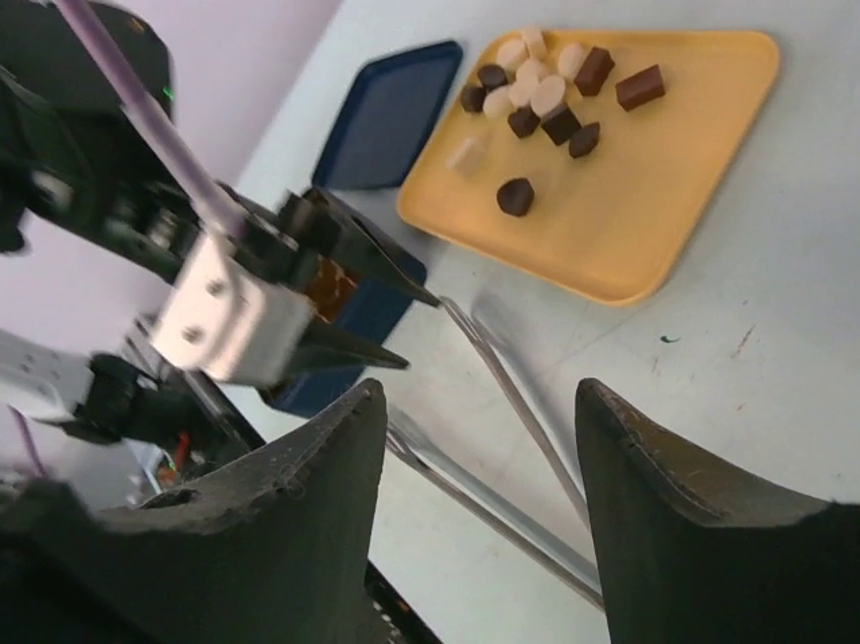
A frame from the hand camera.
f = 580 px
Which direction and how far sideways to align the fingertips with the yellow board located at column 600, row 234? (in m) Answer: Right 0.09 m.
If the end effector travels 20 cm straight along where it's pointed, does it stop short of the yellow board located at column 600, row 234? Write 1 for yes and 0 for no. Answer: 1
